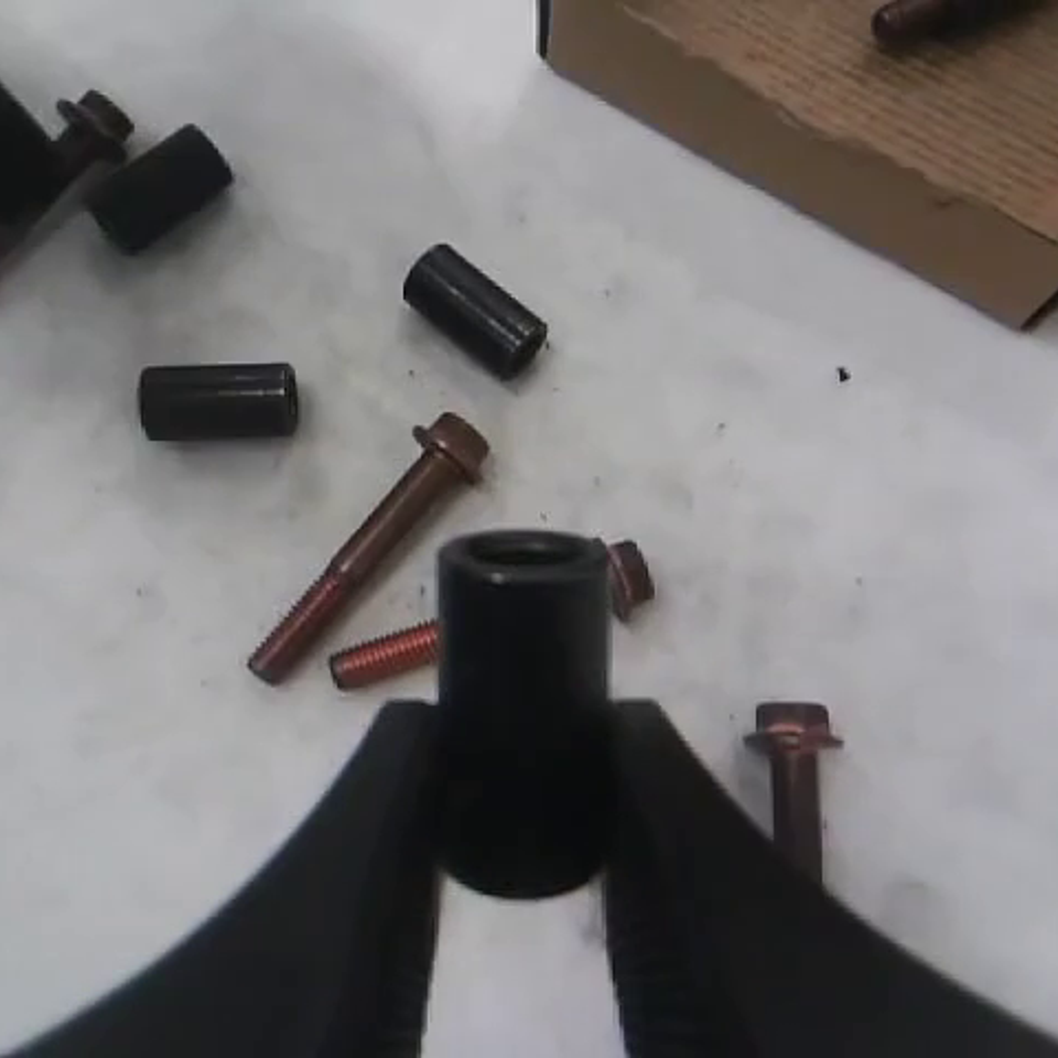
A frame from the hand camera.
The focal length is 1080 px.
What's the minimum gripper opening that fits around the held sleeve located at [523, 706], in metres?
About 0.016 metres, judging by the image.
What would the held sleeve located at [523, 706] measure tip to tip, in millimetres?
Maybe 37 millimetres.
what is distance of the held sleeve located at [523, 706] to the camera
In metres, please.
The depth is 0.103 metres.
